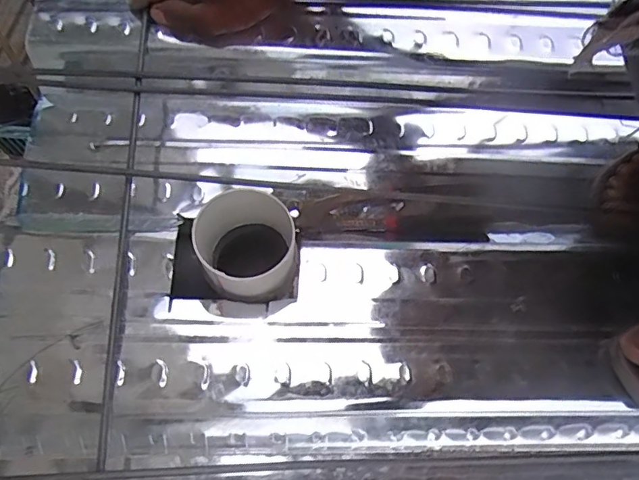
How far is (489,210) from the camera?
559mm

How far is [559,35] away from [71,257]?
1.832 feet

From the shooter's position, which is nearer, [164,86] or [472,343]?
[472,343]

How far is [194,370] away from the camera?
433 millimetres

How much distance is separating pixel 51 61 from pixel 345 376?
447 mm

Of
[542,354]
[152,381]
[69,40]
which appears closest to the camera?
[152,381]

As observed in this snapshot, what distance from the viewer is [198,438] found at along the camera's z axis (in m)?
0.431

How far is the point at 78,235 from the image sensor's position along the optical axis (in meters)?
0.483

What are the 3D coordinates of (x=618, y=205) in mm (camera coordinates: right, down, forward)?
(320, -36, 540)

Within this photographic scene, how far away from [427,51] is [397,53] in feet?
0.109

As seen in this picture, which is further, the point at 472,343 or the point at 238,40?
the point at 238,40

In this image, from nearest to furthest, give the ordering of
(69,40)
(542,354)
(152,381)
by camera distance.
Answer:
(152,381), (542,354), (69,40)

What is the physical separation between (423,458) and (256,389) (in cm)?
16.4

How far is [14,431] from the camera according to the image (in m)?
0.419

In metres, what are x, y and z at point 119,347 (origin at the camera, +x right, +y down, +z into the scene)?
(-0.173, 0.093, 0.437)

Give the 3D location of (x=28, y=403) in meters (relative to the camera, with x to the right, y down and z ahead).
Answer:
(-0.243, 0.136, 0.420)

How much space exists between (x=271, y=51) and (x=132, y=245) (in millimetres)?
252

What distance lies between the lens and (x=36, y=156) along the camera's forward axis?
53.4cm

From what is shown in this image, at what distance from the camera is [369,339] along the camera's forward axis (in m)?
0.457

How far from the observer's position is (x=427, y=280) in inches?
19.18

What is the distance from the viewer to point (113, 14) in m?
0.534

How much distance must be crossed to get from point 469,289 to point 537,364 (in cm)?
9.0

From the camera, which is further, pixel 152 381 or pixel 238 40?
pixel 238 40
